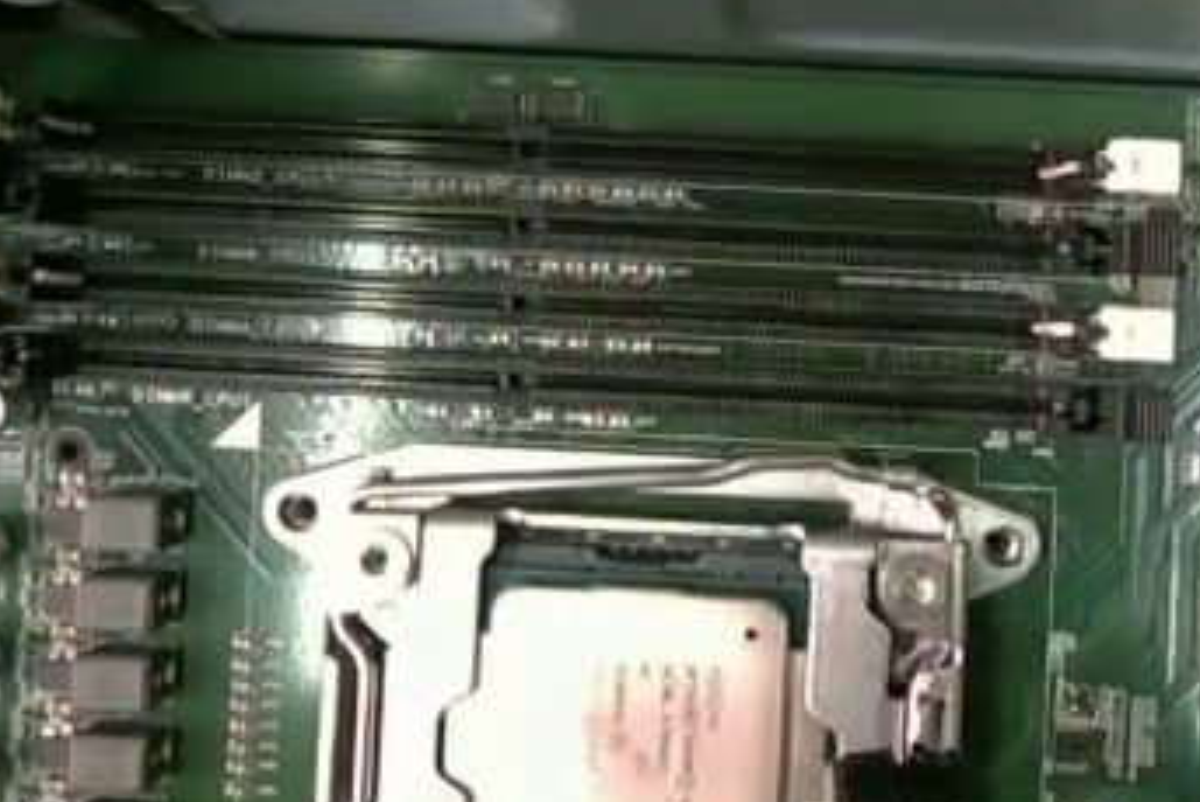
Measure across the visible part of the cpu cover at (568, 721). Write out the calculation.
True span ≈ 8.2 cm
Endpoints: (323, 717), (956, 728)
Span in pixels = √((956 - 323)² + (728 - 717)²) = 633 px
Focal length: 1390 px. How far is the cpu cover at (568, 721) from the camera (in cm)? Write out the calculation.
Depth = focal length × true span / span in pixels = 1390 × 8.2 / 633 = 18.0 cm
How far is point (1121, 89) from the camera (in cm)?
18.0
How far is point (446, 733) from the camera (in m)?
0.178
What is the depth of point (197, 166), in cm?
18.5
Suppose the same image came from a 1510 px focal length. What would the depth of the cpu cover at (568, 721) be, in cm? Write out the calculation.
Depth = focal length × true span / span in pixels = 1510 × 8.2 / 633 = 19.6 cm
